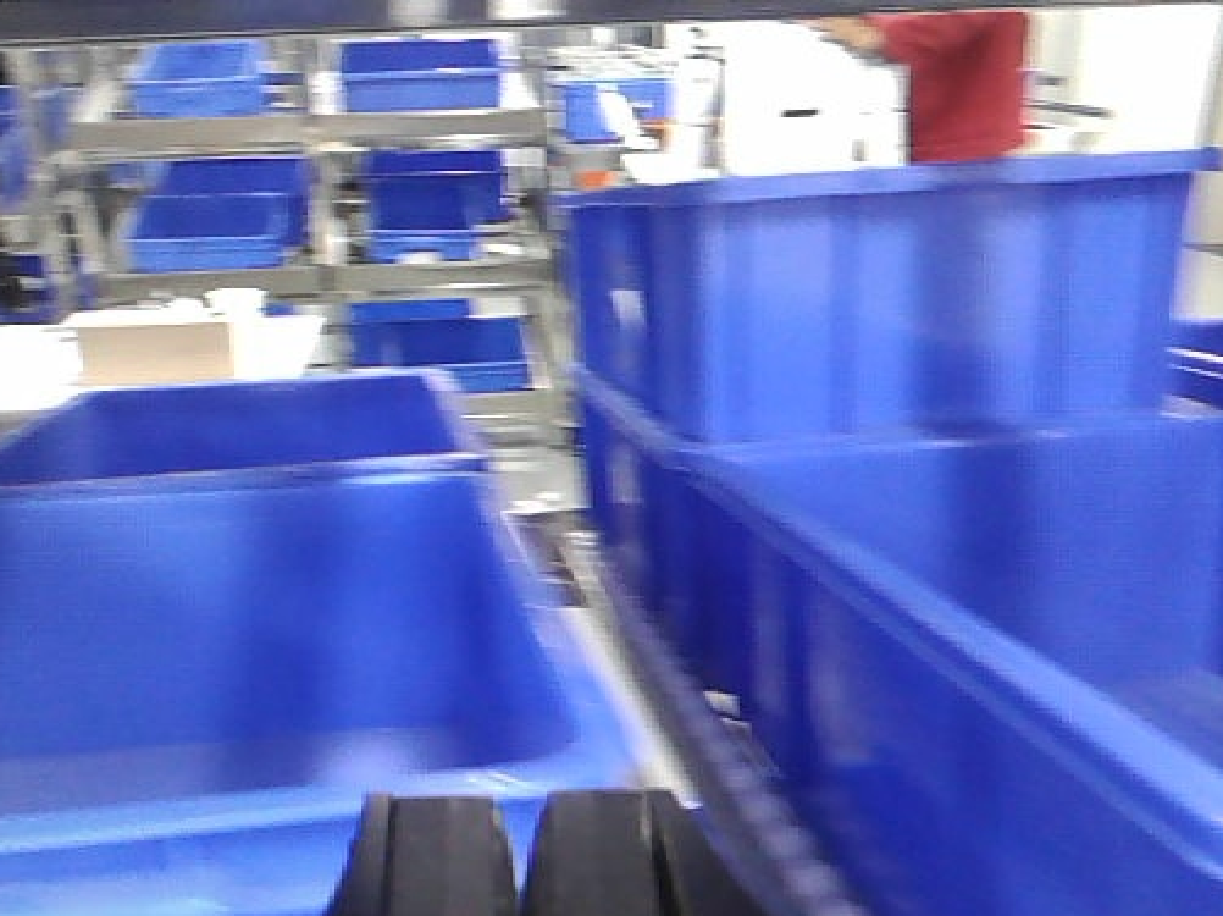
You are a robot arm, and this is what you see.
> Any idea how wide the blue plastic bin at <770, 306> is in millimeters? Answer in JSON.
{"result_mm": 152}
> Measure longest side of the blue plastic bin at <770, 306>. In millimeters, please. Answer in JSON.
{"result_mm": 416}
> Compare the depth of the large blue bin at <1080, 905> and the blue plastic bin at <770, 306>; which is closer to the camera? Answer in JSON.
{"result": "large blue bin"}
